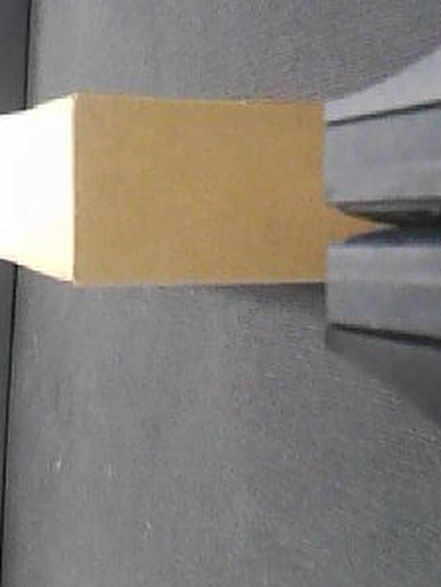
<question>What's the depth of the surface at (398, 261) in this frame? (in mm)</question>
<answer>107</answer>
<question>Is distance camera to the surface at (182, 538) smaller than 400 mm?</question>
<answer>No.</answer>
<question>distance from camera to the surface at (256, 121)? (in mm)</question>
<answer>294</answer>
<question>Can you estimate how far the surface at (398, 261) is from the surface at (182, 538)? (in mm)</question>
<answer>482</answer>
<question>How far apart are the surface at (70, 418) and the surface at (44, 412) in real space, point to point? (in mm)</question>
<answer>73</answer>
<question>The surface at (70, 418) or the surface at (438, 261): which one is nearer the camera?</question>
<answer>surface at (438, 261)</answer>
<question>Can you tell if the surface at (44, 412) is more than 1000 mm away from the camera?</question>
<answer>No.</answer>
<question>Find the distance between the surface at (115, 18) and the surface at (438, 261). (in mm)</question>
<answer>642</answer>
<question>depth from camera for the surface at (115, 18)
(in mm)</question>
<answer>704</answer>
